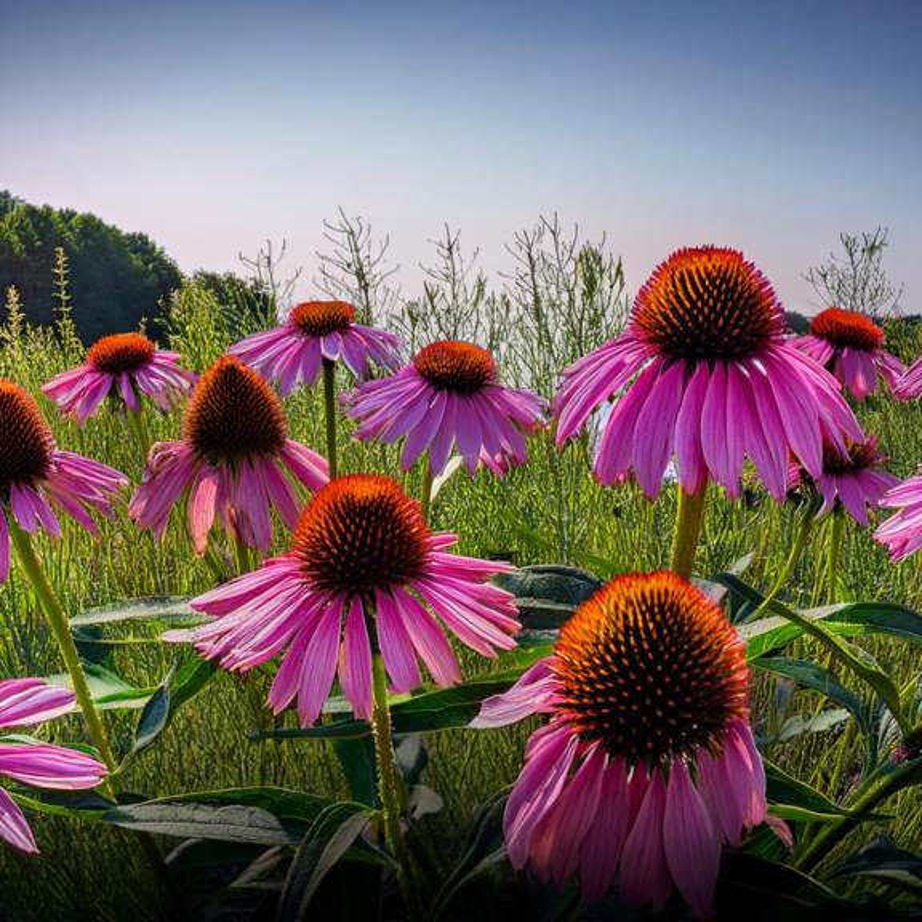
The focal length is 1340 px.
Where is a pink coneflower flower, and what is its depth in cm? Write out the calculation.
Location: (356, 602)
Opposite edges: (167, 637), (509, 567)
Size in pixels = √((509 − 167)² + (637 − 567)²) = 349 px
Actual size ≈ 8.1 cm
Distance from the camera = focal length × actual size / size in pixels = 1340 × 8.1 / 349 = 31.1 cm
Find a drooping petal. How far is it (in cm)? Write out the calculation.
Location: (690, 842)
Opposite edges: (676, 762), (703, 917)
Size in pixels = √((703 − 676)² + (917 − 762)²) = 157 px
Actual size ≈ 3.1 cm
Distance from the camera = focal length × actual size / size in pixels = 1340 × 3.1 / 157 = 26.5 cm
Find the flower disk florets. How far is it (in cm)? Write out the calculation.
Location: (652, 669)
Opposite edges: (580, 609), (724, 732)
Size in pixels = √((724 − 580)² + (732 − 609)²) = 189 px
Actual size ≈ 3.9 cm
Distance from the camera = focal length × actual size / size in pixels = 1340 × 3.9 / 189 = 27.7 cm
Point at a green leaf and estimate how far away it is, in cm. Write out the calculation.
Location: (204, 821)
Opposite edges: (104, 813), (298, 836)
Size in pixels = √((298 − 104)² + (836 − 813)²) = 195 px
Actual size ≈ 4.3 cm
Distance from the camera = focal length × actual size / size in pixels = 1340 × 4.3 / 195 = 29.5 cm
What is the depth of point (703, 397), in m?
0.321
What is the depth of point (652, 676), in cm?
27.5
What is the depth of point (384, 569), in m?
0.314
